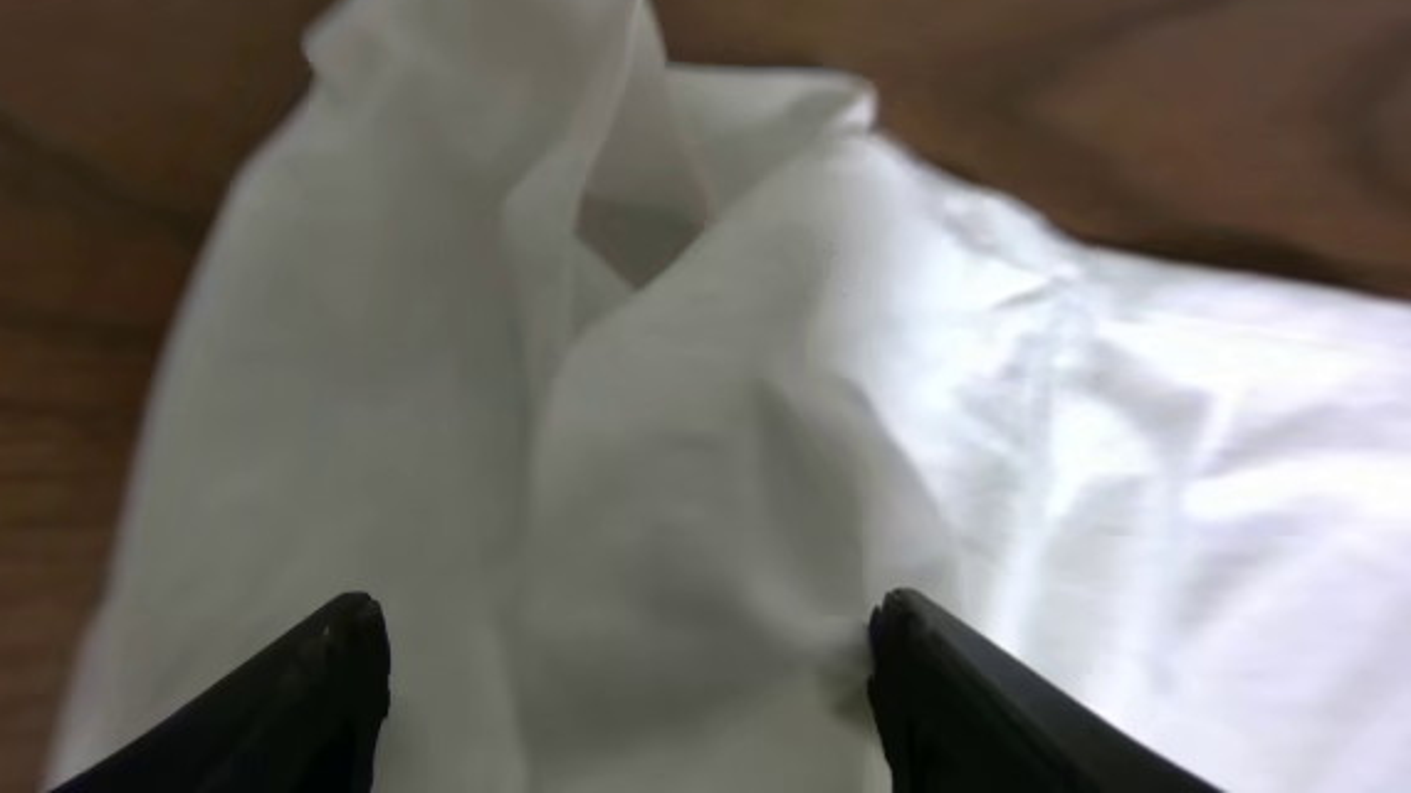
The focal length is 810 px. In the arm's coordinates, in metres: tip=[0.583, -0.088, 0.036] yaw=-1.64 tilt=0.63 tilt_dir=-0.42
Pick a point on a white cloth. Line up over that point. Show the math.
White cloth: pixel (628, 475)
Where the gripper would land: (578, 589)
Gap right in the picture: about 0.008 m
Gap up in the picture: about 0.018 m
Picture right, in the arm's axes = (cos(yaw), sin(yaw)) = (cos(-1.64), sin(-1.64)) = (-0.069, -0.998)
Picture up, in the arm's axes = (-sin(yaw), cos(yaw)) = (0.998, -0.069)
Move = gap right * picture right + gap up * picture up = 0.008 * (-0.069, -0.998) + 0.018 * (0.998, -0.069) = (0.017, -0.009) m
Target = tip + move = (0.583, -0.088) + (0.017, -0.009) = (0.600, -0.097) m
Distance to move = sqrt(0.017^2 + (-0.009)^2) = 0.019 m
Lined up before moving (within 0.02 m)? 0.019 < 0.02, so yes
